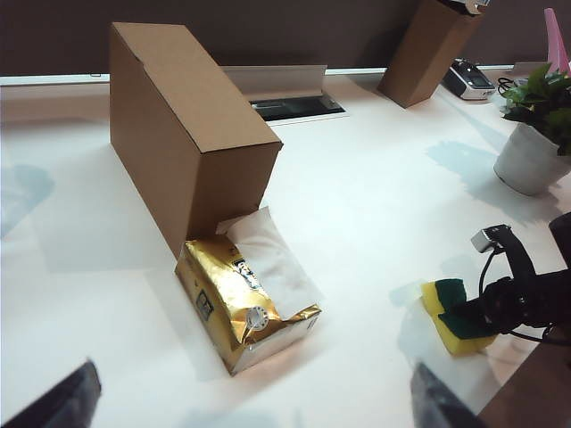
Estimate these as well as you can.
the tissue pack located at (246, 329) side relative to gripper (left/right): Left.
jaw tip to the brown cardboard box located at (197, 151) distance: 292 mm.
fingertips to the tissue pack located at (246, 329) along approach axis: 217 mm.
